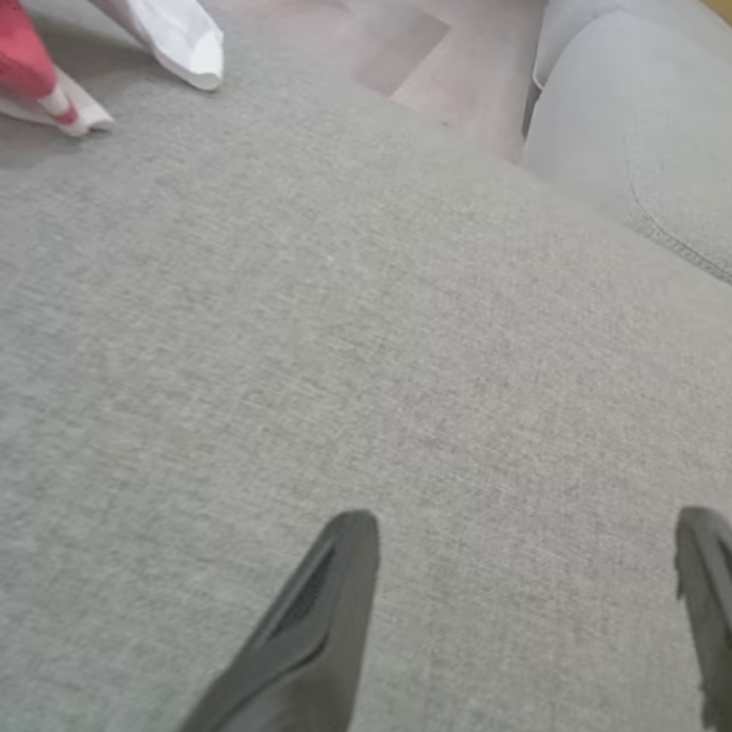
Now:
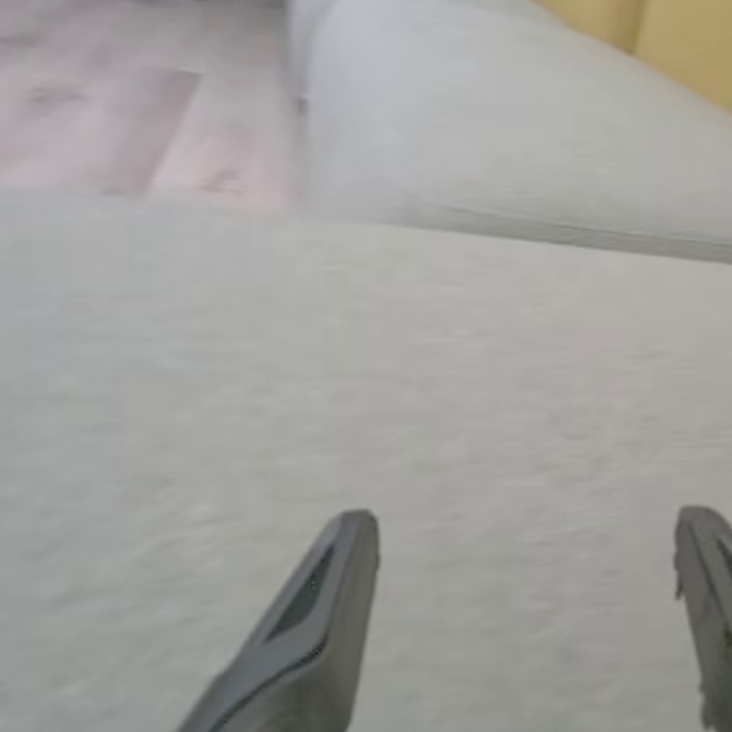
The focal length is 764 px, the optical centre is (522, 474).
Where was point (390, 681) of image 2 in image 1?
[648, 609]
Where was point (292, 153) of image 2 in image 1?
[507, 130]
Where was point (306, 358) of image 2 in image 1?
[601, 326]
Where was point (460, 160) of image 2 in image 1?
[699, 203]
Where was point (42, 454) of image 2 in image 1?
[408, 317]
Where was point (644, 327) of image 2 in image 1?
out of view
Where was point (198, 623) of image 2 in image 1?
[515, 500]
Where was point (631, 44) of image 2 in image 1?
out of view
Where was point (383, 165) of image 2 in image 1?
[629, 180]
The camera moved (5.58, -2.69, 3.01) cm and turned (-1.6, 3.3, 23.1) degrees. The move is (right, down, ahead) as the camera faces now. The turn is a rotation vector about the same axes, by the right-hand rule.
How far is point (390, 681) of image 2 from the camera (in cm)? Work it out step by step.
Same point in image 1: (648, 609)
Lens distortion: small
With the camera's turn undone = (648, 609) rotated by (1.6, -3.3, -23.1) degrees = (642, 536)
Disparity in x = 642 − 390 = 252 px
Pixels from centre = 642 − 522 = 120 px
Depth = (focal length × move right − pixels from centre × move ahead) / disparity = (764 × 5.58 − 120 × 3.01) / 252 = (4263.12 − 361.2) / 252 = 3901.92 / 252 = 15.5 cm
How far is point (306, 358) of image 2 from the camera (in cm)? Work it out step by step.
Same point in image 1: (601, 326)
Lens distortion: small
With the camera's turn undone = (601, 326) rotated by (1.6, -3.3, -23.1) degrees = (489, 294)
Disparity in x = 489 − 306 = 183 px
Pixels from centre = 489 − 522 = -33 px
Depth = (focal length × move right − pixels from centre × move ahead) / disparity = (764 × 5.58 − (-33) × 3.01) / 183 = (4263.12 − (-99.33)) / 183 = 4362.45 / 183 = 23.8 cm
